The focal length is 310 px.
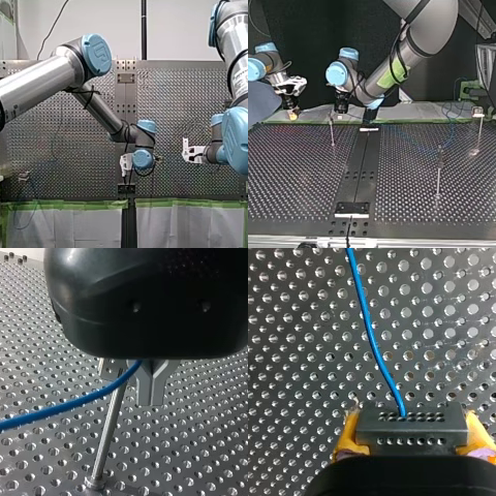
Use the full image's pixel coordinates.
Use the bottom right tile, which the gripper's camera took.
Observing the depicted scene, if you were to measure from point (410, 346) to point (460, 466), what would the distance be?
21.3cm

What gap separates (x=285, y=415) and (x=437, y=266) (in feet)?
0.732

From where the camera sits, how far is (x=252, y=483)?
0.392 m

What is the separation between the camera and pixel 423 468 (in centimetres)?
8.6

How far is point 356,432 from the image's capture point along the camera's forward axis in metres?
0.126

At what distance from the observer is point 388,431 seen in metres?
0.121

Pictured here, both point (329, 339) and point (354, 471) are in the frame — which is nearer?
point (354, 471)

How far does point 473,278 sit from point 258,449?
298 mm

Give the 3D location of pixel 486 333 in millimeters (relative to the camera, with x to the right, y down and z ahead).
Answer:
(101, -34, 267)

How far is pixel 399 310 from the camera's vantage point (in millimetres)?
287

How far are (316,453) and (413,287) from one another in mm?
207

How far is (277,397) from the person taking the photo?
351mm

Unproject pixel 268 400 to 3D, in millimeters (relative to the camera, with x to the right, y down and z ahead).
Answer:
(-113, 31, 355)

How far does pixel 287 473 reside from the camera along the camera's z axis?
0.372 metres

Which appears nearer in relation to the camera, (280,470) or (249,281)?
(249,281)

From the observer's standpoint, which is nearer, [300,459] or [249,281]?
[249,281]

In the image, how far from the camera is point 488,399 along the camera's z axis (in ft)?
0.918
